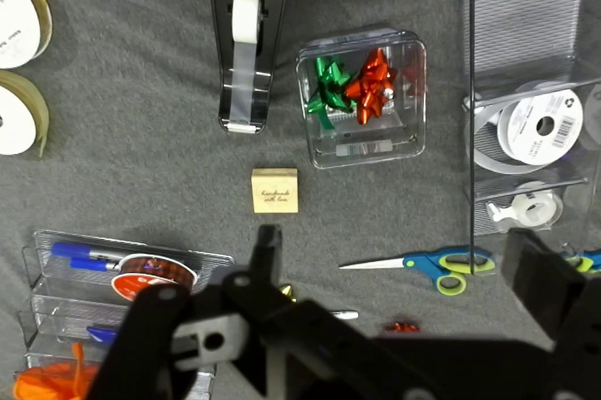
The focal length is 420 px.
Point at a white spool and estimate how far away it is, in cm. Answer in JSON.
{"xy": [529, 131], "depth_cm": 42.7}
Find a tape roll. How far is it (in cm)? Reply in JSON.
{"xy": [523, 204], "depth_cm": 50.0}
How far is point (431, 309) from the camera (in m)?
0.63
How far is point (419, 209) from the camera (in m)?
0.52
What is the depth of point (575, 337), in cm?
8.7
